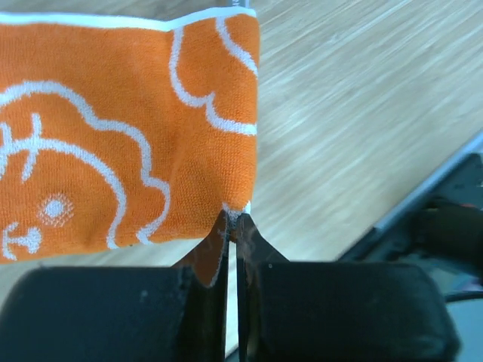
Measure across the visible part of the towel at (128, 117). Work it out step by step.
Physical size ≈ 13.0 cm
Opposite edges: (126, 17), (132, 243)
Apparent size = sqrt((132 - 126)^2 + (243 - 17)^2) = 226 px
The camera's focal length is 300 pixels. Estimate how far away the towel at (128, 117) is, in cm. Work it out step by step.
Distance from the camera = focal length * physical size / apparent size = 300 * 13.0 / 226 = 17.3 cm
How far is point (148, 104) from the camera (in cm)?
17.8
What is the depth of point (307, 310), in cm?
3.2
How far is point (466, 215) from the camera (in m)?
0.27
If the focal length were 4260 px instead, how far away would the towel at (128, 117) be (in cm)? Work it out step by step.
Distance from the camera = focal length * physical size / apparent size = 4260 * 13.0 / 226 = 245.0 cm
